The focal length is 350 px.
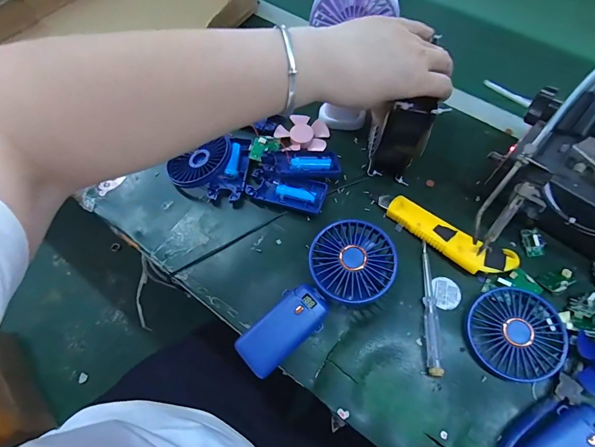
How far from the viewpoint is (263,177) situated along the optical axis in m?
0.439

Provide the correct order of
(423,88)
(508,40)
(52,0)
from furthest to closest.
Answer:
(508,40) > (52,0) > (423,88)

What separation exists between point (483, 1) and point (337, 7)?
21.24 inches

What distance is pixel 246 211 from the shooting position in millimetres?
433

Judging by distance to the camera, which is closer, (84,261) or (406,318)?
(406,318)

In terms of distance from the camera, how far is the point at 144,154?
0.249m

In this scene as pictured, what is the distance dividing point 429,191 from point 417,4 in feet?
1.745

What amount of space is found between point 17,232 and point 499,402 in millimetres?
399

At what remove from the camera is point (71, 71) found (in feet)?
0.657

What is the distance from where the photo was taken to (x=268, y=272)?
39.4cm

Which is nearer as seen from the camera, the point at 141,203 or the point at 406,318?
the point at 406,318

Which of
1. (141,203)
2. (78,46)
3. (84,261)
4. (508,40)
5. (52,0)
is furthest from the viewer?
(84,261)

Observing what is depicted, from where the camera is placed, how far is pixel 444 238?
0.383 meters

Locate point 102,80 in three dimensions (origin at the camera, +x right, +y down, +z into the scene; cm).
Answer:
(-11.9, -8.7, 21.3)

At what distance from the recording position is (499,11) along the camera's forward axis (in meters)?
0.690

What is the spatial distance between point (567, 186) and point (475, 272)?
0.122 metres

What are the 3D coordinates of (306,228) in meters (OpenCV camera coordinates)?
(0.011, 0.005, 0.416)

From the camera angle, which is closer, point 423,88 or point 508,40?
point 423,88

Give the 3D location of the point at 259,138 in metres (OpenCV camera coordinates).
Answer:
(-0.048, -0.108, 0.446)

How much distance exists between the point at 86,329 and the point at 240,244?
0.903 metres

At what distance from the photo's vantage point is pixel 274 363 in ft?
1.078

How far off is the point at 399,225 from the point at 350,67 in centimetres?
19.9

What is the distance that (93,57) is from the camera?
0.206 meters
